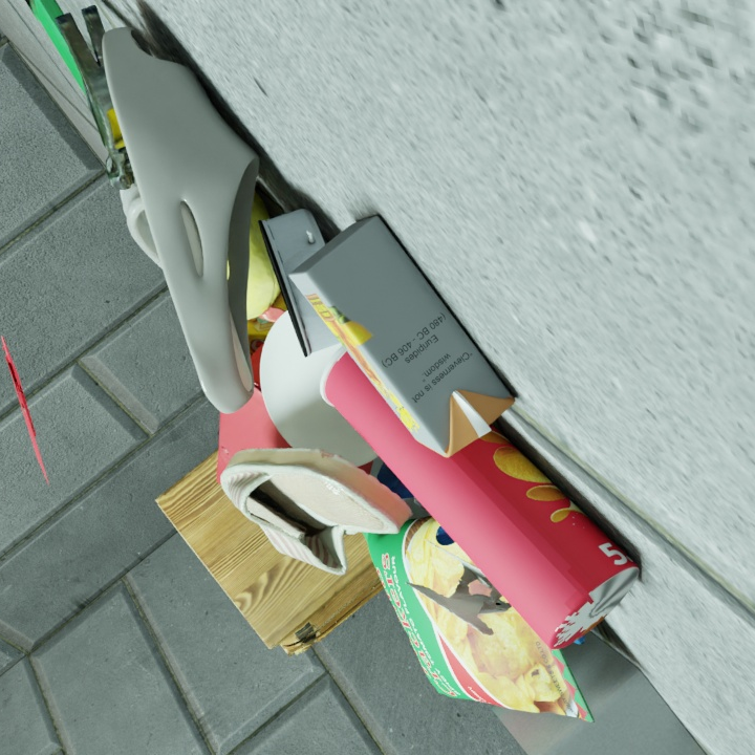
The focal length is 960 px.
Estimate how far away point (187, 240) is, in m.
0.616
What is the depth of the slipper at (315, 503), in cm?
73.1
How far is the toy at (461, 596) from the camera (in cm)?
68.4
